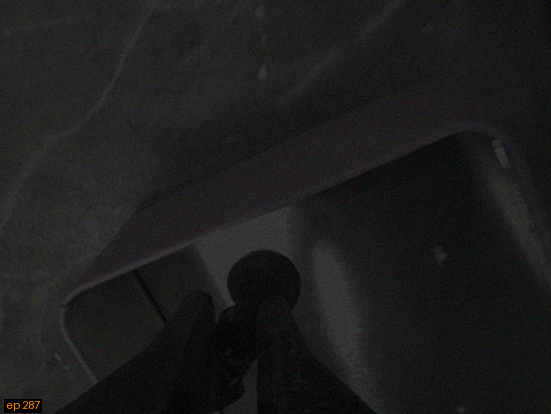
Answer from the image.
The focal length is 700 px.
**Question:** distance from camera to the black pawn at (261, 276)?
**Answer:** 149 millimetres

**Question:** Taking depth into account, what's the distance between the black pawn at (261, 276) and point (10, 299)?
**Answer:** 119 millimetres

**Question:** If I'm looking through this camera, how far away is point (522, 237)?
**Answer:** 199 millimetres

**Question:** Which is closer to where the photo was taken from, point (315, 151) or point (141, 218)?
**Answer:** Point (315, 151)

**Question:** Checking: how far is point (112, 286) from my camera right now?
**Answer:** 197 millimetres

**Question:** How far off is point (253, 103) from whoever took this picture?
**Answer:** 197 millimetres

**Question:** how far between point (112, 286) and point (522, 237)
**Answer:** 117 millimetres

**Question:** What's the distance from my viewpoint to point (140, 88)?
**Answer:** 199 millimetres

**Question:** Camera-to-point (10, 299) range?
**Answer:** 231 millimetres

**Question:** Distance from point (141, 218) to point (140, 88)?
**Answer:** 37 millimetres

